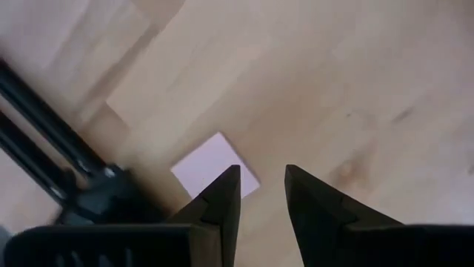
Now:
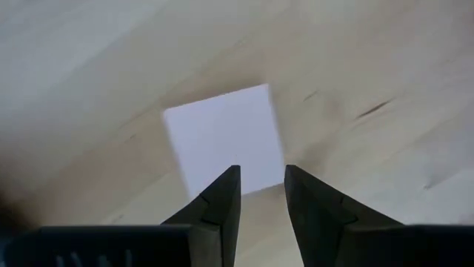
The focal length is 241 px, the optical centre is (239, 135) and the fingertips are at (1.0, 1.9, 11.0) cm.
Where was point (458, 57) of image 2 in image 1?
out of view
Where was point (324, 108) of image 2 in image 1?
[361, 121]
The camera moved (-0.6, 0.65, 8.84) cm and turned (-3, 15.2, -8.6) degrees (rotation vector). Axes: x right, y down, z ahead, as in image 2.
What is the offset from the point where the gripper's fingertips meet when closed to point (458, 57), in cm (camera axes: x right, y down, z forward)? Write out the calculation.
Same point in image 1: out of view, so can't triangulate
Depth ≈ 18.0 cm
Right of the camera ≈ 16.7 cm
Down from the camera ≈ -5.9 cm
Offset = (right, down, depth) - fingertips = (16.7, -5.9, 18.0) - (1.0, 1.9, 11.0) = (15.7, -7.8, 7.0) cm
Is that point where the fingertips would close? no
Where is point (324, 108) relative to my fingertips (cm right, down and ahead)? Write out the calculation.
Same point in image 1: (361, 121)
Lens distortion: small
Corrected for the turn = (361, 121) rotated by (3, -15.2, 8.6) degrees = (291, 122)
Disparity in x = 291 - 324 = -33 px
Pixels from centre = 291 - 239 = 52 px
Depth = (focal length * move right - pixels from centre * move ahead) / disparity = (241 * (-0.6) - 52 * 8.84) / (-33) = (-144.6 - 459.68) / (-33) = -604.28 / (-33) = 18.3 cm
Right of the camera = (x - centre x) * depth / focal length = (324 - 239) * 18.3 / 241 = 6.5 cm
Down from the camera = (y - centre y) * depth / focal length = (108 - 135) * 18.3 / 241 = -2.1 cm
Offset = (right, down, depth) - fingertips = (6.5, -2.1, 18.3) - (1.0, 1.9, 11.0) = (5.5, -4.0, 7.3) cm
Is that point where the fingertips would close? no
